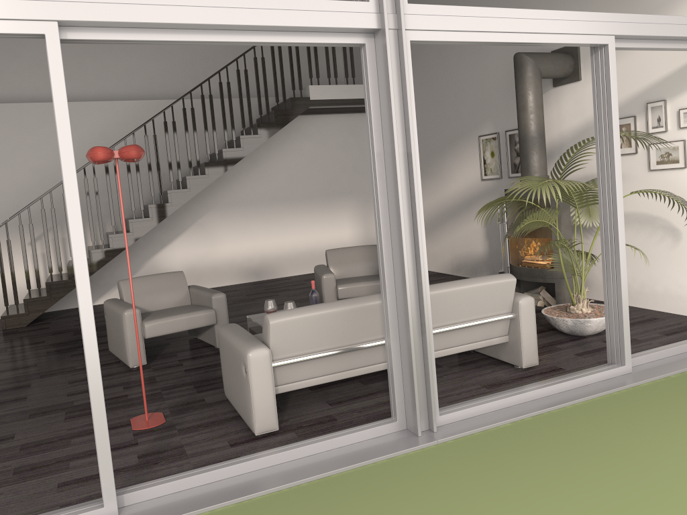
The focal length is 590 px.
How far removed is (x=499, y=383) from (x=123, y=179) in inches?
270

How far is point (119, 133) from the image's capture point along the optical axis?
351 inches

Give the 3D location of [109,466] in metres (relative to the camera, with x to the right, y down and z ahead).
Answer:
(-1.05, 1.04, 2.67)

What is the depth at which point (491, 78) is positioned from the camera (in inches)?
292

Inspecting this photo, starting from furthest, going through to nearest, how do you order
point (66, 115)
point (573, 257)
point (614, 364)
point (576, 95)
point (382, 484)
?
point (576, 95) > point (573, 257) > point (614, 364) > point (382, 484) > point (66, 115)

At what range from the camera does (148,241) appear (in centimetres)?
914

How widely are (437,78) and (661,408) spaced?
6067mm

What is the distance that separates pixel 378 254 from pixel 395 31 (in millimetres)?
1206

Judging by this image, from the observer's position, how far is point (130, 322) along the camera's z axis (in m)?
5.10

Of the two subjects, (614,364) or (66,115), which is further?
(614,364)

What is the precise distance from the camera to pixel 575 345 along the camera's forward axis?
473 centimetres

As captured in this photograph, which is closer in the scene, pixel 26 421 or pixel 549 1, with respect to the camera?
pixel 26 421

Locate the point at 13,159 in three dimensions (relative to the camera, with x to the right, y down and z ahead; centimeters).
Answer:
(-466, -106, 838)

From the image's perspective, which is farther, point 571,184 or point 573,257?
point 573,257

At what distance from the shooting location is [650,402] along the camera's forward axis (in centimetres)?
349

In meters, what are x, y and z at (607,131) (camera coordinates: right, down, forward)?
(1.71, -0.67, 3.85)

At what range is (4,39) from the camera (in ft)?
30.0

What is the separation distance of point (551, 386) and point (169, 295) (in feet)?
12.3

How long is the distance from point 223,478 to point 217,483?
0.04 meters

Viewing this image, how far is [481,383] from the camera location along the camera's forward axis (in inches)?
159

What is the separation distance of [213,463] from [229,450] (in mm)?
150

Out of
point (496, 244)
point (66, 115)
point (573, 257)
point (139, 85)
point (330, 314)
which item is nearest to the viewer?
point (66, 115)

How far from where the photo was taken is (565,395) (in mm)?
3645
